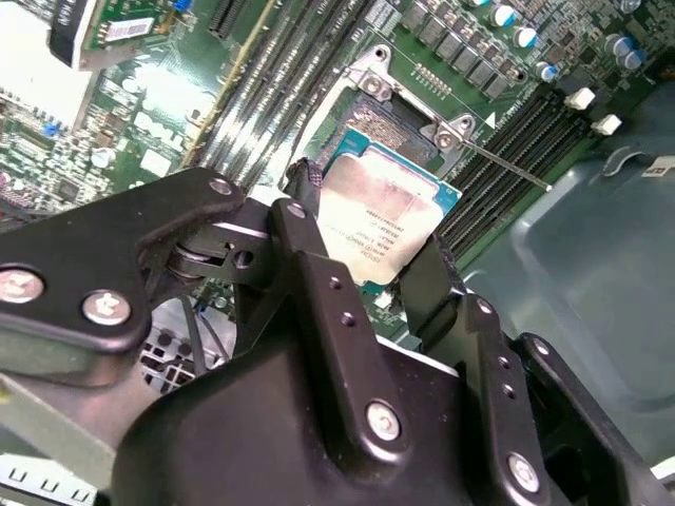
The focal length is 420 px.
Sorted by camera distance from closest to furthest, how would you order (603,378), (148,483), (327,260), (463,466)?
(148,483), (463,466), (327,260), (603,378)

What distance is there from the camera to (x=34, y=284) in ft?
0.197

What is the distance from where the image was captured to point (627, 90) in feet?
0.673

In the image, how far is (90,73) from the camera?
19.8 cm

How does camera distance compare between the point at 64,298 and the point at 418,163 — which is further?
the point at 418,163

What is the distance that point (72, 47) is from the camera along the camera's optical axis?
137 mm

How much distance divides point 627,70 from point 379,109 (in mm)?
121

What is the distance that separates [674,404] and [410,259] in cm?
9.1

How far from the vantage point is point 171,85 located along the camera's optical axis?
208 millimetres

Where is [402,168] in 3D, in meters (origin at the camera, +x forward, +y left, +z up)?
(0.143, -0.023, 0.028)

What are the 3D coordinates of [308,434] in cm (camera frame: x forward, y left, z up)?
(6.5, 0.4, -2.9)

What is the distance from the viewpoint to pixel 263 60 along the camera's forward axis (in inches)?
7.84

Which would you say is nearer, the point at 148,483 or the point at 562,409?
the point at 148,483

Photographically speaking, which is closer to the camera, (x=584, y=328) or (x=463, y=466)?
(x=463, y=466)

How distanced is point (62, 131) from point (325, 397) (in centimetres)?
22.9

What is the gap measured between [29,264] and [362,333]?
0.056m

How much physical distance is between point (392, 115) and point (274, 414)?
0.178 meters

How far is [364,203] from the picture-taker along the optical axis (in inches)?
5.69

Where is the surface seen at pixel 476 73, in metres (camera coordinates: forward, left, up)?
(0.196, -0.066, 0.083)

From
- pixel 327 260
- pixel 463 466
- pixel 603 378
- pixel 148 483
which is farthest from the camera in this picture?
pixel 603 378

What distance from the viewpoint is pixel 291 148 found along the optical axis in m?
0.222

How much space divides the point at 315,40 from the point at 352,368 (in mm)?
172

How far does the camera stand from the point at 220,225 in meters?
0.103
